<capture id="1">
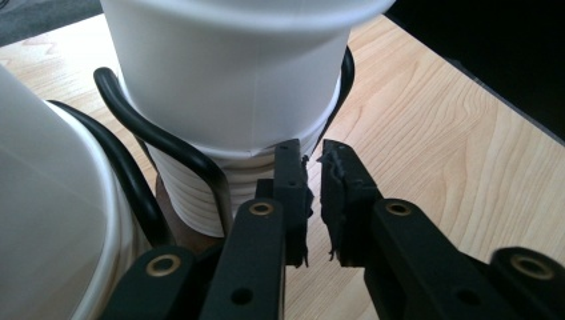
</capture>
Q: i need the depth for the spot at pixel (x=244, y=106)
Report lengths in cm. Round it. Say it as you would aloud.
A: Nine centimetres.
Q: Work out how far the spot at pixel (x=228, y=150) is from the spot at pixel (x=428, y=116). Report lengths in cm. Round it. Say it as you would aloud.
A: Twenty-six centimetres.
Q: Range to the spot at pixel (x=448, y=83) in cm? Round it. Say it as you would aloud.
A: Thirty-three centimetres.
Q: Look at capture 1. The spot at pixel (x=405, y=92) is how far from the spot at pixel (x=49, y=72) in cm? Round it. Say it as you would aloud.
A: Thirty-four centimetres.
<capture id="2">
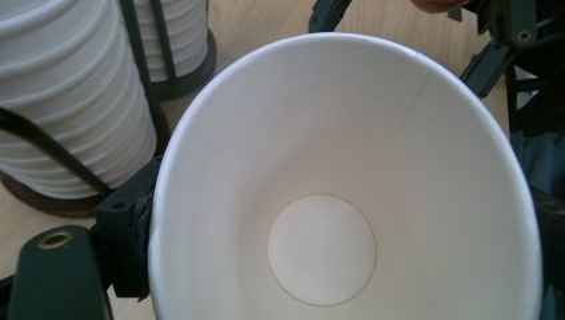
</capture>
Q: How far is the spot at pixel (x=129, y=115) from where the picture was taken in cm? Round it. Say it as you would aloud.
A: Sixteen centimetres.
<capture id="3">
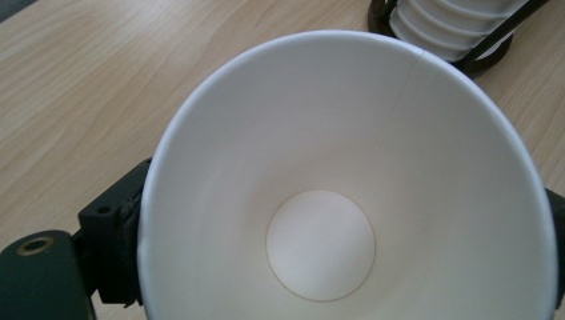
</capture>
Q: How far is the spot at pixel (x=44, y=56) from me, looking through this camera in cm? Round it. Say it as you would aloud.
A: Twenty-two centimetres.
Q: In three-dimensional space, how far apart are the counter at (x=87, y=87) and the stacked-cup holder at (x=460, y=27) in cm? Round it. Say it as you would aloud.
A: Twenty-five centimetres.
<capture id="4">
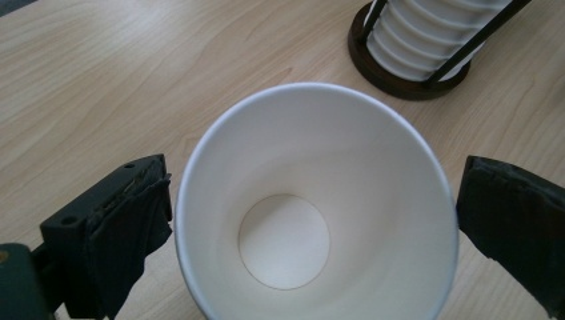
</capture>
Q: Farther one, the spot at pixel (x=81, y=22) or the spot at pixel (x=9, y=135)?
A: The spot at pixel (x=81, y=22).
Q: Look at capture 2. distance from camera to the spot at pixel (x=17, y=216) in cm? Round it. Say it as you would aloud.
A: Eighteen centimetres.
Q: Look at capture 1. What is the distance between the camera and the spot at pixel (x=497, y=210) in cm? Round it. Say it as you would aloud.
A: Twenty-six centimetres.
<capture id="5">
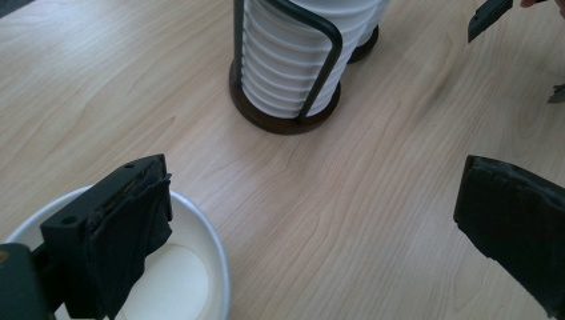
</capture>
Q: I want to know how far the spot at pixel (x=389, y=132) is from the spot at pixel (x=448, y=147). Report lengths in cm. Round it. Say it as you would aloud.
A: Six centimetres.
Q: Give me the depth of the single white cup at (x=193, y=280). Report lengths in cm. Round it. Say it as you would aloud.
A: Twenty-one centimetres.
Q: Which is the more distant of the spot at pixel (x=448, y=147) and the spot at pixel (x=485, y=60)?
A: The spot at pixel (x=485, y=60).
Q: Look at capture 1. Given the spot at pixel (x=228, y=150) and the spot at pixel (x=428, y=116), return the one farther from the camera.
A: The spot at pixel (x=428, y=116).
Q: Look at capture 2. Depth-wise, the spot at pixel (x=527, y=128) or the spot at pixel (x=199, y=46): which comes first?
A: The spot at pixel (x=199, y=46).
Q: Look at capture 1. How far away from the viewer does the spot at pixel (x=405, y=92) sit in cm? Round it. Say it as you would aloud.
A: Thirty-one centimetres.
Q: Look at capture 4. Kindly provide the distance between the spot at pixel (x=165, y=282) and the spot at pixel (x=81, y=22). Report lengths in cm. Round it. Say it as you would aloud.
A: Twenty-two centimetres.
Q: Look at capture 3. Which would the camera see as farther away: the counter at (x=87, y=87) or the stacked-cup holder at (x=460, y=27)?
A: The counter.
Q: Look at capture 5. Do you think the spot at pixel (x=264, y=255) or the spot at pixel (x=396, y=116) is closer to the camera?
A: The spot at pixel (x=264, y=255).
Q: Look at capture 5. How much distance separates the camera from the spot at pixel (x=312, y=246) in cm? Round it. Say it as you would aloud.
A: Twenty-three centimetres.
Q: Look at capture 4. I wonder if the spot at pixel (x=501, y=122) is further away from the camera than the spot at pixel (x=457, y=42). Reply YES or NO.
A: YES.
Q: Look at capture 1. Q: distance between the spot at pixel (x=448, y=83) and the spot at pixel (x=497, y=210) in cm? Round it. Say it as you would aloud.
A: Fifteen centimetres.
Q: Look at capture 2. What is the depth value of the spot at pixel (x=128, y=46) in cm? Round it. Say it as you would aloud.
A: Fifteen centimetres.
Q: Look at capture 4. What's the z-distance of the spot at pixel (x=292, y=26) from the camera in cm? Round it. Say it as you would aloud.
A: Twenty-six centimetres.
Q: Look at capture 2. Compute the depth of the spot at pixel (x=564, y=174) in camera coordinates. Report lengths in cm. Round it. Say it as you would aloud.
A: Thirty centimetres.
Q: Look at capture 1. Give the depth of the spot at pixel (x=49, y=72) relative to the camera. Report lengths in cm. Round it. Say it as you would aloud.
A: Twenty-five centimetres.
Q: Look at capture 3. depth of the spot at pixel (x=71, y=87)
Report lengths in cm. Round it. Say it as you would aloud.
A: Twenty-one centimetres.
